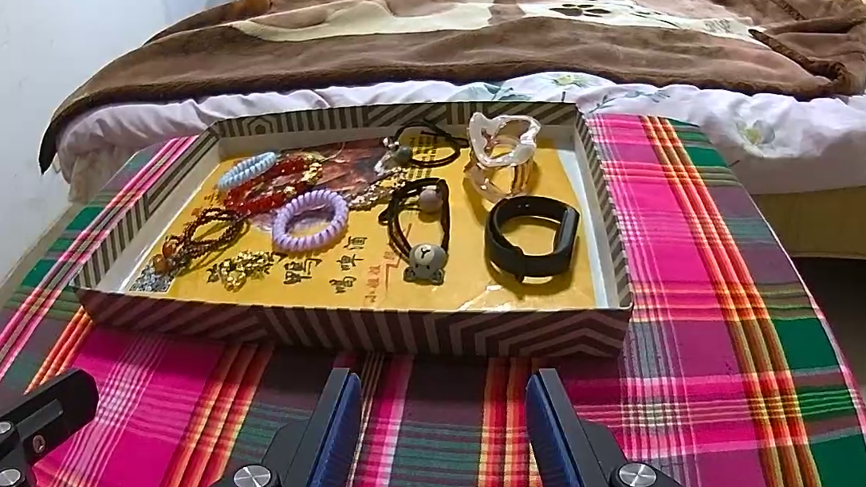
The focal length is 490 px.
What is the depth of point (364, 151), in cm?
39.9
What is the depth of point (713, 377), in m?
0.208
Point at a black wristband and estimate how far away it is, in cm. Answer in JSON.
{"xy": [503, 252], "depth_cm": 26.4}
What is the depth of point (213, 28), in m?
0.802
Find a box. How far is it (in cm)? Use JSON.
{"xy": [410, 331], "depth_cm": 22.1}
